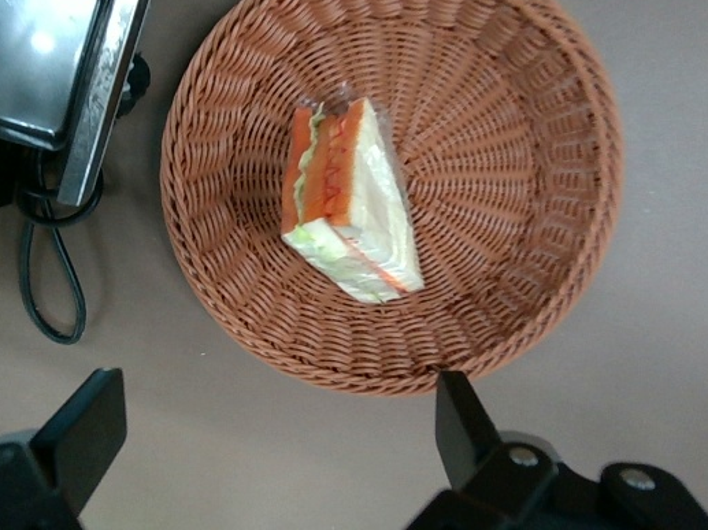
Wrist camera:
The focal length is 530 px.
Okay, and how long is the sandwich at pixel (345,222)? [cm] 13.3 centimeters
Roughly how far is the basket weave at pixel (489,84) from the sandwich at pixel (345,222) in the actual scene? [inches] 6.6 inches
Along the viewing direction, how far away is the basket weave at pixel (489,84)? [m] 0.360 meters
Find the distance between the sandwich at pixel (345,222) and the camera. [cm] 26.0 centimeters
